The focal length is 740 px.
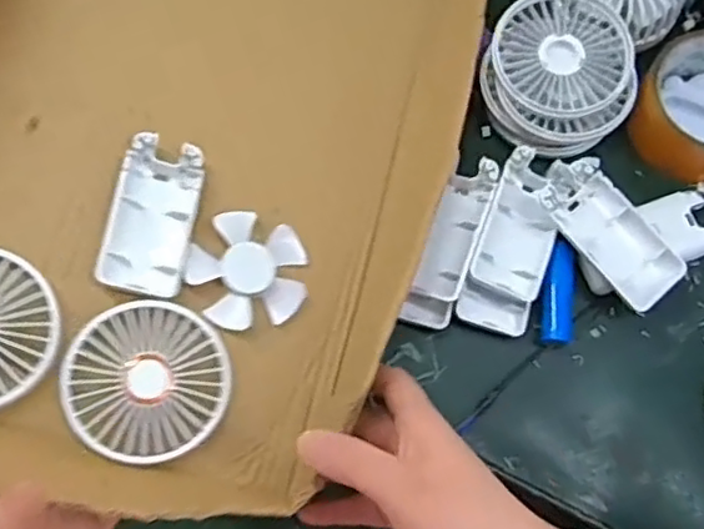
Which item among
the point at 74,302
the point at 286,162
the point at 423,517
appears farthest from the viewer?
the point at 286,162

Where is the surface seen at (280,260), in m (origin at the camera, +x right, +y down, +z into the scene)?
(-0.043, -0.003, 0.445)

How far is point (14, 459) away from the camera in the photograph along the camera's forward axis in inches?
14.42

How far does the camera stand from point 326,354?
0.45 metres

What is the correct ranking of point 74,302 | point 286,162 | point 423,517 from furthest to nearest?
point 286,162 > point 74,302 > point 423,517

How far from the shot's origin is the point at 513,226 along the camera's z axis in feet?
1.52

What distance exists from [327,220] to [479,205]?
0.10m

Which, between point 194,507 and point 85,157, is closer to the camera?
point 194,507

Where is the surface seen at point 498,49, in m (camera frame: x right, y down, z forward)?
(0.095, -0.140, 0.482)

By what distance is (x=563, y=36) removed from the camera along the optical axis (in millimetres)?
478

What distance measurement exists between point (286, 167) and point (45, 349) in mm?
181

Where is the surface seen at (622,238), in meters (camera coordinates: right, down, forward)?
(0.165, -0.016, 0.453)

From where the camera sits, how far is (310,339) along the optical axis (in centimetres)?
44.6

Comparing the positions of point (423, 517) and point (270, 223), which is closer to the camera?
point (423, 517)

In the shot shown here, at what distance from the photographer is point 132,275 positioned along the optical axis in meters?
0.42

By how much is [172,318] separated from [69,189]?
0.10 m

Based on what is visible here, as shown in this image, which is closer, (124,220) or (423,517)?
(423,517)

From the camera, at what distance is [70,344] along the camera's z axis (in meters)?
0.40

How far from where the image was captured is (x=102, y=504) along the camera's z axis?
35.4cm

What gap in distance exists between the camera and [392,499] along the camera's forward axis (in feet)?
1.12

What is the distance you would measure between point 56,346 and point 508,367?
10.33 inches

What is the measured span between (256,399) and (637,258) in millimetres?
244

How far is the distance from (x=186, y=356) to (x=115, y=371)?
39mm
